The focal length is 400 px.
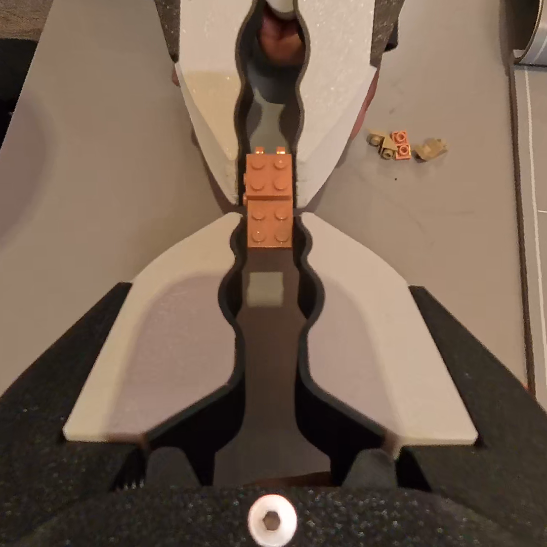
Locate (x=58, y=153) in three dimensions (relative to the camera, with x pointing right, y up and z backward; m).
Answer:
(-0.121, 0.069, -0.221)

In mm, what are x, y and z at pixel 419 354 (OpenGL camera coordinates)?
(29, -15, -79)

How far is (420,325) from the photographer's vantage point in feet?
0.280

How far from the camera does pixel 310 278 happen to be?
0.098 meters

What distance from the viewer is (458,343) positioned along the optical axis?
8.2cm

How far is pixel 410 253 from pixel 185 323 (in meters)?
0.136

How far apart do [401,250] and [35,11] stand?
1.801 metres

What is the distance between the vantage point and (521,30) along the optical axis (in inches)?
8.99

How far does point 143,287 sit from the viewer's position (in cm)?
9.4

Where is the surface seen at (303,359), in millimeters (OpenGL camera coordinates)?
(6, -16, -78)

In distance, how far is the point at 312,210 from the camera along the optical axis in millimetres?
200

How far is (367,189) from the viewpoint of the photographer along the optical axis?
20.1 centimetres

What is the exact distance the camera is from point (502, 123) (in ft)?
0.685

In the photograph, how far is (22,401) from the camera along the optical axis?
0.226ft

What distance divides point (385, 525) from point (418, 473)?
13 millimetres
